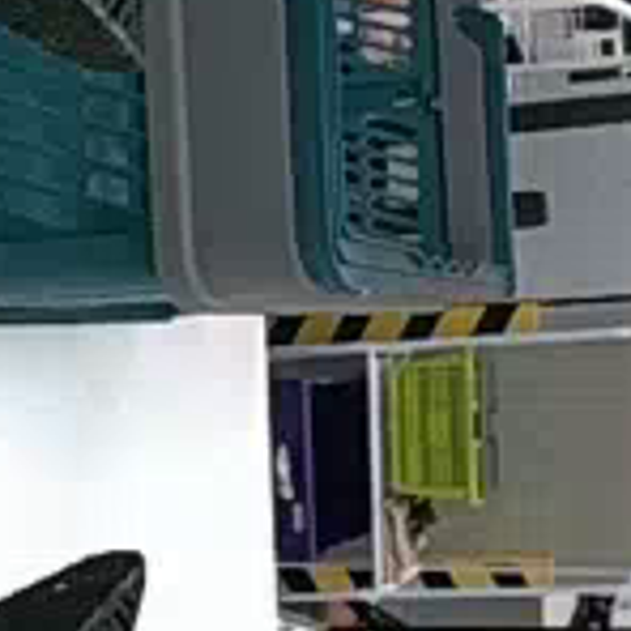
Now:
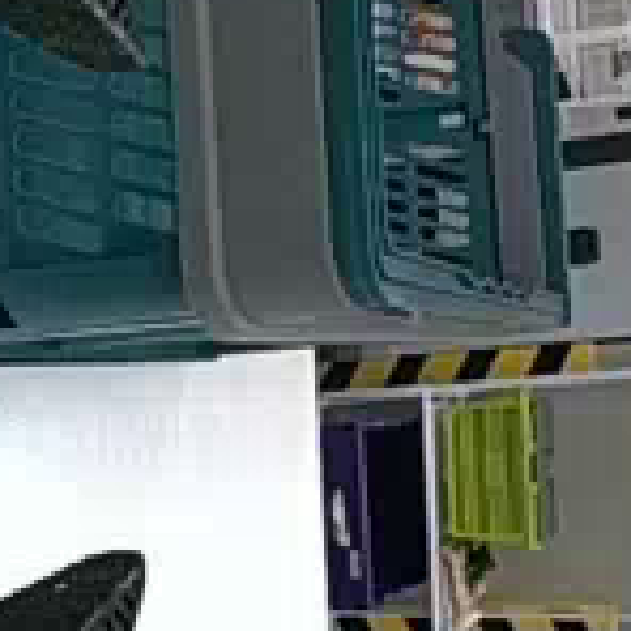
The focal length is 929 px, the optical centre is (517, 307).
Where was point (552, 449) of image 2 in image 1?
[495, 408]
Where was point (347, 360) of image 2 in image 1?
[292, 315]
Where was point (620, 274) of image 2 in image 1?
[566, 238]
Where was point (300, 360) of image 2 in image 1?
[251, 329]
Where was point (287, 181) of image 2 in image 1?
[254, 170]
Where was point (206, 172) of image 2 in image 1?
[178, 160]
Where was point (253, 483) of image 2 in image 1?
[204, 440]
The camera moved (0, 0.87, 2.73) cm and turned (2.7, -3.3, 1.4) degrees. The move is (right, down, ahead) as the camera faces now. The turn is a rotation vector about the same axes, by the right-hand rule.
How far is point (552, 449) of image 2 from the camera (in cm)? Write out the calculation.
Same point in image 1: (495, 408)
Lens distortion: small
Corrected for the turn = (495, 408) rotated by (-2.7, 3.3, -1.4) degrees = (552, 452)
Parallax in y = 452 - 449 = 3 px, too small to triangulate
Depth by eye ≈ 227.7 cm
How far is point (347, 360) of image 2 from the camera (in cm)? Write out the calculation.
Same point in image 1: (292, 315)
Lens distortion: small
Corrected for the turn = (292, 315) rotated by (-2.7, 3.3, -1.4) degrees = (348, 363)
Parallax in y = 363 - 360 = 3 px, too small to triangulate
Depth by eye ≈ 250.2 cm
